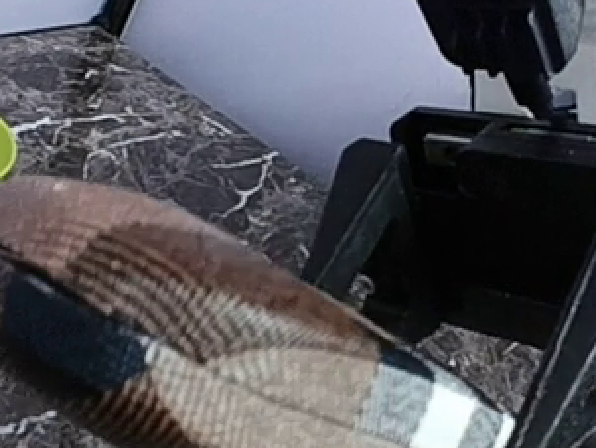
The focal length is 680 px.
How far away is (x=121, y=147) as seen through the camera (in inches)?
24.61

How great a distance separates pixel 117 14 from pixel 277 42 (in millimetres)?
236

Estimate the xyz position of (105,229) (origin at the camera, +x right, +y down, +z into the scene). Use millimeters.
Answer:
(-20, 1, 68)

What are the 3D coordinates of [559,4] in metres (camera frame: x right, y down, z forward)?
(0.057, -0.049, 0.137)

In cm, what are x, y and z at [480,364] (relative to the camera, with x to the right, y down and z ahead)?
(17.0, 13.3, 61.3)

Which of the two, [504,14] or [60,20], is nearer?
[504,14]

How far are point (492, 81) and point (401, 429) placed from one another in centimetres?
13.5

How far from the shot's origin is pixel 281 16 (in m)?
0.810

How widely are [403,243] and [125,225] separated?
139 mm

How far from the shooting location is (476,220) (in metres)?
0.193

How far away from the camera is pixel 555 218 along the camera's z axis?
17.3 centimetres

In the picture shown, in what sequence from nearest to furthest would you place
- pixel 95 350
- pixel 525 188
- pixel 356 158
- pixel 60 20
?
pixel 95 350
pixel 525 188
pixel 356 158
pixel 60 20

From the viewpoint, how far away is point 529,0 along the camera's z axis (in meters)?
0.136

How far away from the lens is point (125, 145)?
63.0 centimetres

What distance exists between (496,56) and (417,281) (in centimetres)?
7.8

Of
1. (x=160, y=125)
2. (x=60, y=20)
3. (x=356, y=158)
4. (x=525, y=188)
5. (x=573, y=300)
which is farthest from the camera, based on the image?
(x=60, y=20)

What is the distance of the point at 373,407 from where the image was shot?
0.083m

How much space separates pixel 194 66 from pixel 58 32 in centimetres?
19.7

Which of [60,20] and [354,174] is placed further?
[60,20]

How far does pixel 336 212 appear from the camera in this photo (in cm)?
18.4

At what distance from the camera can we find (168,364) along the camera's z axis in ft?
0.210

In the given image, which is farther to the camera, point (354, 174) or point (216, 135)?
point (216, 135)
